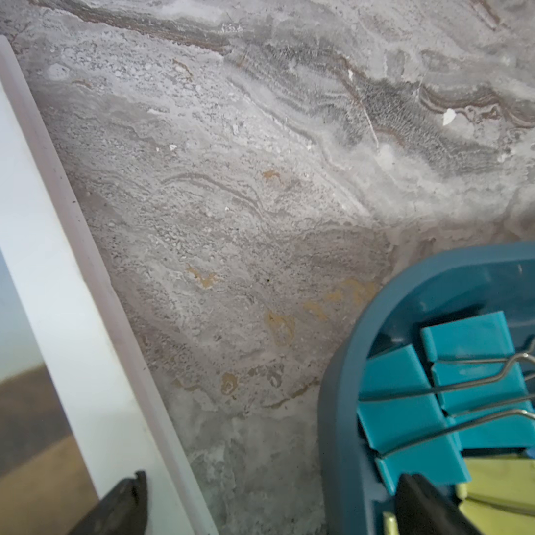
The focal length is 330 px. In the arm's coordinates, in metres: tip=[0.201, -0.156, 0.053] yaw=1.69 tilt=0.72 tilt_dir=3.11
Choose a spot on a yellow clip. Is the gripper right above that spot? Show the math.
Yellow clip: at (517, 509)
Where the gripper would land: (260, 449)
Gap right in the image ≈ 0.095 m
Gap up in the image ≈ -0.017 m
Image right, in the arm's axes = (cos(yaw), sin(yaw)) = (cos(1.69), sin(1.69)) = (-0.119, 0.993)
Image up, in the arm's axes = (-sin(yaw), cos(yaw)) = (-0.993, -0.119)
Move = gap right · image right + gap up · image up = 0.095 · (-0.119, 0.993) + (-0.017) · (-0.993, -0.119) = (0.006, 0.096) m
Goal = tip + move = (0.201, -0.156) + (0.006, 0.096) = (0.207, -0.060) m
Distance to move = √(0.006² + 0.096²) = 0.096 m
Lined up (within 0.02 m)? 0.096 ≥ 0.02, so no
